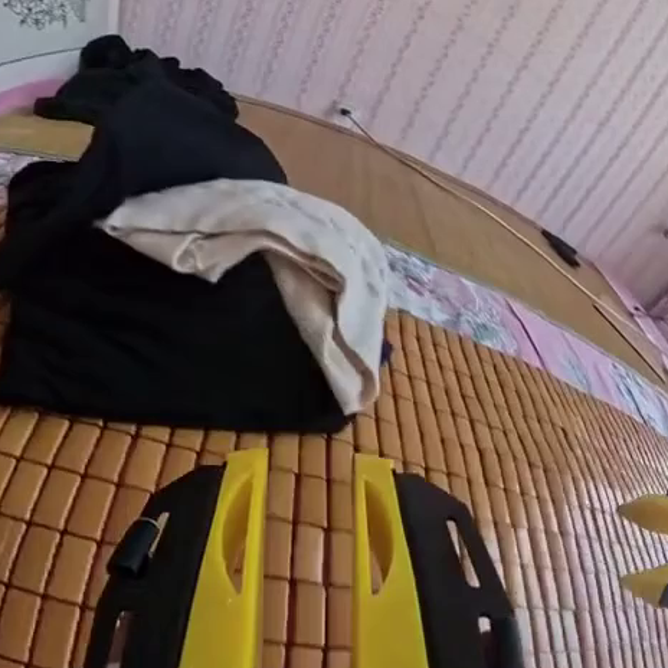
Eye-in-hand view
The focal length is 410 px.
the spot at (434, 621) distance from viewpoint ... 6.1 centimeters
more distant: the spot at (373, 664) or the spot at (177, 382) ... the spot at (177, 382)
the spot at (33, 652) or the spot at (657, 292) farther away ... the spot at (657, 292)
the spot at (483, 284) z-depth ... 71.7 centimeters
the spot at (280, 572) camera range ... 20.8 centimeters
